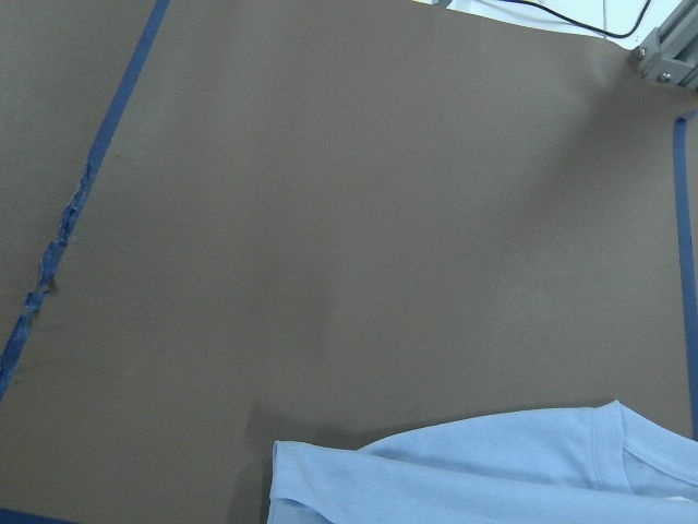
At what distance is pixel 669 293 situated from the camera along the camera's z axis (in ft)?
1.102

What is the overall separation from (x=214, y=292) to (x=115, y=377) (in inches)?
2.76

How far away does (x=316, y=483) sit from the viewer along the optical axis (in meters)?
0.264

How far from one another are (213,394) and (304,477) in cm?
6.7

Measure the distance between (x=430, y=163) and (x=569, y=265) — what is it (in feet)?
0.378

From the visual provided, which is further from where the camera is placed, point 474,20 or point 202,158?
point 474,20

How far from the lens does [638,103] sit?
1.282ft

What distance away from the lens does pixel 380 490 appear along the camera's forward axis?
0.881 ft

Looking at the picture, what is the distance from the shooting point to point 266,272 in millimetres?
309

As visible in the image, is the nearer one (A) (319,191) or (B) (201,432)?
(B) (201,432)

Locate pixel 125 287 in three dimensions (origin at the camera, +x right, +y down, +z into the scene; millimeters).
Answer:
(-130, 13, 296)

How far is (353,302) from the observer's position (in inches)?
12.15

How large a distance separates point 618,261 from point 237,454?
10.67 inches

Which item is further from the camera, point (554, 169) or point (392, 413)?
point (554, 169)

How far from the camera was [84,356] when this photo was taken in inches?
11.00

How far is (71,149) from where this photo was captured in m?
0.323

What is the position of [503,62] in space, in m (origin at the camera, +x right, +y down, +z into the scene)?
(0.118, -0.155, 0.390)

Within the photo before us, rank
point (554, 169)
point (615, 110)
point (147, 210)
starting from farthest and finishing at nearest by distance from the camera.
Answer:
point (615, 110) > point (554, 169) > point (147, 210)

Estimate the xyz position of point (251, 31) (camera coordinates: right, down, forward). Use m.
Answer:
(-0.072, -0.172, 0.372)

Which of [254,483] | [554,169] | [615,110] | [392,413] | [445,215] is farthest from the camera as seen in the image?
[615,110]

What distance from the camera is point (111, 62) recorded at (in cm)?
34.9

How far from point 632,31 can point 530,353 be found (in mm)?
461

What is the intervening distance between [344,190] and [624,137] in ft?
0.715
